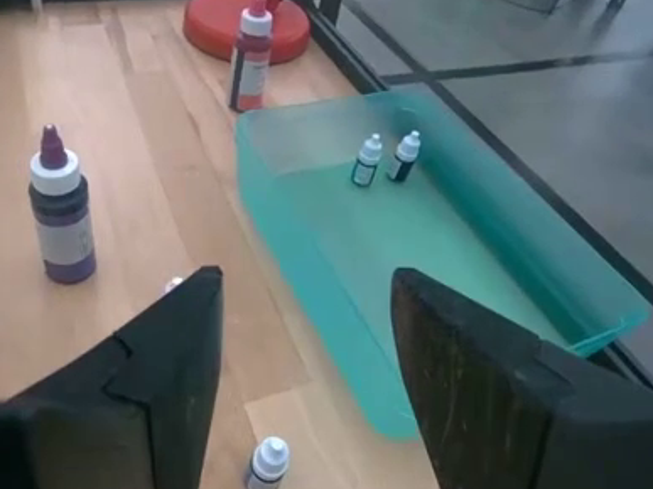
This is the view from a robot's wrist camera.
Prompt: If I want to set a napkin beside the pink bottle at x=250, y=56 on the side away from the purple bottle at x=59, y=184, which side of the pink bottle at x=250, y=56 is that in the image, left or right? Answer in JSON.
Response: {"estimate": "right"}

Prompt: Which piece, left or right, would the pink bottle at x=250, y=56 land in if the picture were sliced top to bottom at a point between the pink bottle at x=250, y=56 and the small whitish bottle at x=400, y=162? Answer in JSON.
Response: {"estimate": "left"}

Prompt: Starting your eye at the purple bottle at x=59, y=184 in the image and moving it to the small whitish bottle at x=400, y=162, does your gaze move right or left? Answer in JSON.
Response: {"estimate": "right"}

Prompt: Would turning the camera left swing it away from or toward the translucent teal tray at x=461, y=225? Answer in JSON.
Response: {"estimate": "away from"}

